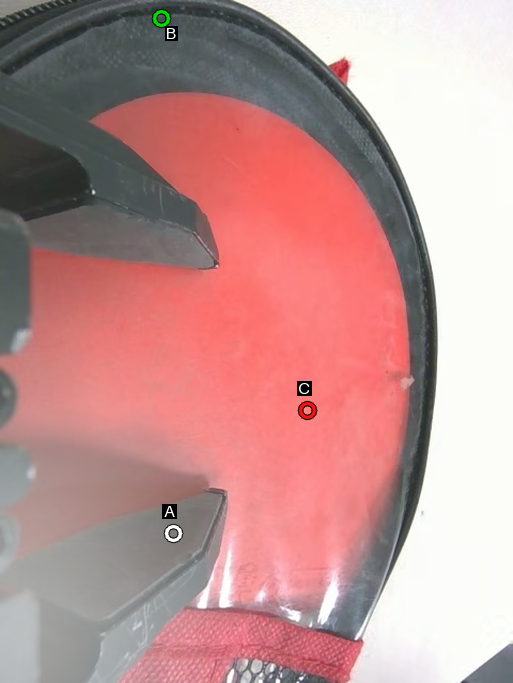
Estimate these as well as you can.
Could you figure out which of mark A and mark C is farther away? mark C
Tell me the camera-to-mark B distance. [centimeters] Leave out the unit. 9.6
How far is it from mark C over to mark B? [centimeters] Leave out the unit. 10.8
